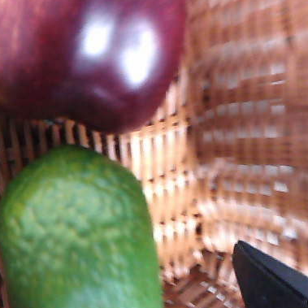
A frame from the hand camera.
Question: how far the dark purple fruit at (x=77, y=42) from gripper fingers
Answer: 69 millimetres

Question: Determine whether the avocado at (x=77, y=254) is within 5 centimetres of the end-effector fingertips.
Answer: Yes

